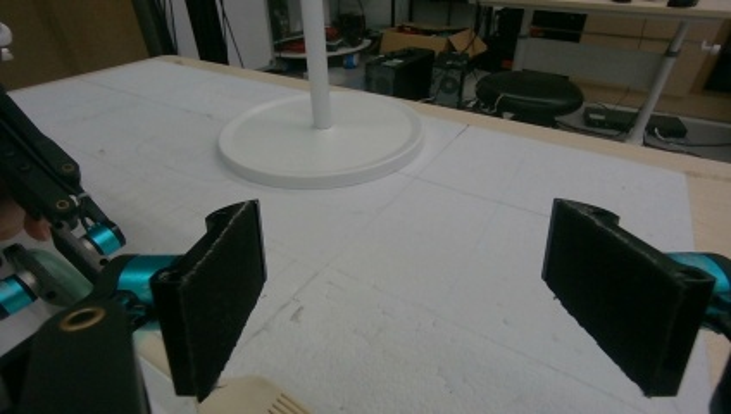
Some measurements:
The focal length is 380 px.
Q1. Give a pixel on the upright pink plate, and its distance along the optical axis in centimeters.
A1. No upright pink plate in view, so I can't say.

Q2. Could you estimate how far the white stand near (319, 137) is from the camera? Use a full sentence.
A2. Seen from the camera, the white stand near (319, 137) lies at a depth of 36.4 centimetres.

